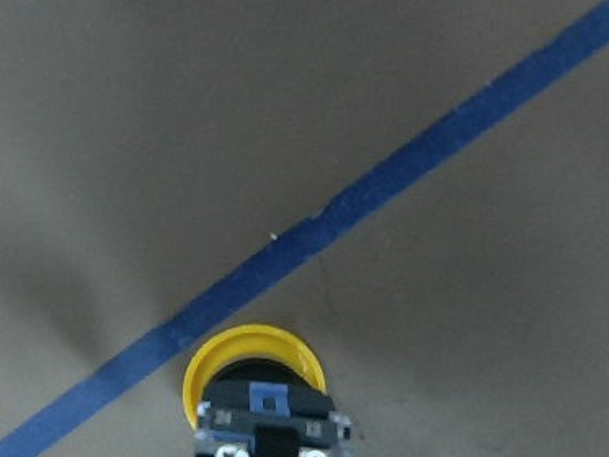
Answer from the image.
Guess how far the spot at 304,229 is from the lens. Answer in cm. Roughly 20.7 centimetres.
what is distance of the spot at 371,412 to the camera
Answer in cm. Roughly 21.8 centimetres.
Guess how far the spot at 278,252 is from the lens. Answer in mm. Roughly 207 millimetres.
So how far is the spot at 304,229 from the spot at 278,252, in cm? Roughly 0.9 centimetres.
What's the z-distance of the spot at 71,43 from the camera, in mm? Roughly 193 millimetres.
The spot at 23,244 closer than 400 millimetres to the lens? Yes.
